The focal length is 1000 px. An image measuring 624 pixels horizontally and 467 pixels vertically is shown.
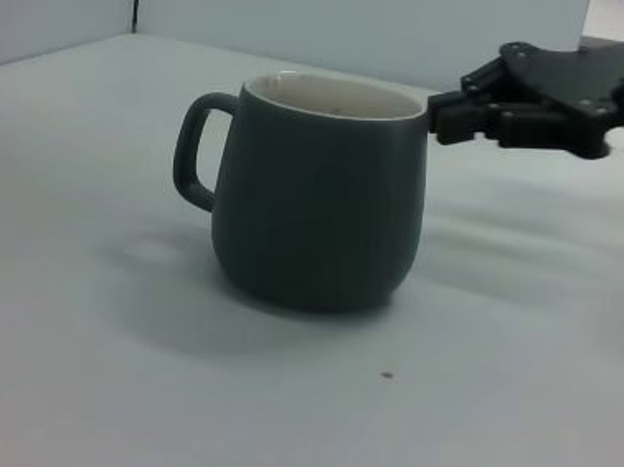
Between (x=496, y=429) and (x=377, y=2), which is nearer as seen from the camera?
(x=496, y=429)

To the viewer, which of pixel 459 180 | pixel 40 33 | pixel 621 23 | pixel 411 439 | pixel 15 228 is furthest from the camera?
pixel 621 23

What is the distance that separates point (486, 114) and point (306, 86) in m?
0.095

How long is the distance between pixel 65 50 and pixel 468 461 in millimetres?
594

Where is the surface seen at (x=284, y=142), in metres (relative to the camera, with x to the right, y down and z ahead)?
(-0.011, -0.037, 0.406)

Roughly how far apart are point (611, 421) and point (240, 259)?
0.516 ft

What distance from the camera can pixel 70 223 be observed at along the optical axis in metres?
0.488

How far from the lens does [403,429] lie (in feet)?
1.182

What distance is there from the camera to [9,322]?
1.273 ft

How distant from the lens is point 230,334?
1.333 ft

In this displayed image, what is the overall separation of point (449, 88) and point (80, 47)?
31.8 centimetres

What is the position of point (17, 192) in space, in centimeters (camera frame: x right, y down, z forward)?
(-15.5, -2.1, 51.8)

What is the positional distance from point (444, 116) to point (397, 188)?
95 millimetres

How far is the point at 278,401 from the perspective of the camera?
0.365 m

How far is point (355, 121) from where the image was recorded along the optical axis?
400 millimetres

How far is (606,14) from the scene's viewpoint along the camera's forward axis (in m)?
1.622

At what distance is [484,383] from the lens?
400mm

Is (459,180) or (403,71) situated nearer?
(459,180)

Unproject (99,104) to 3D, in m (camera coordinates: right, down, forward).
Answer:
(-0.149, -0.091, 0.695)

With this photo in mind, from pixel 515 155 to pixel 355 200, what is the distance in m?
0.325

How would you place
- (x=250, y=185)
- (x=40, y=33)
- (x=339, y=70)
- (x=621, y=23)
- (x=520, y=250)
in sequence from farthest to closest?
(x=621, y=23), (x=339, y=70), (x=40, y=33), (x=520, y=250), (x=250, y=185)

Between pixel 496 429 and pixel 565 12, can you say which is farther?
pixel 565 12

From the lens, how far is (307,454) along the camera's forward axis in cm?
33.7
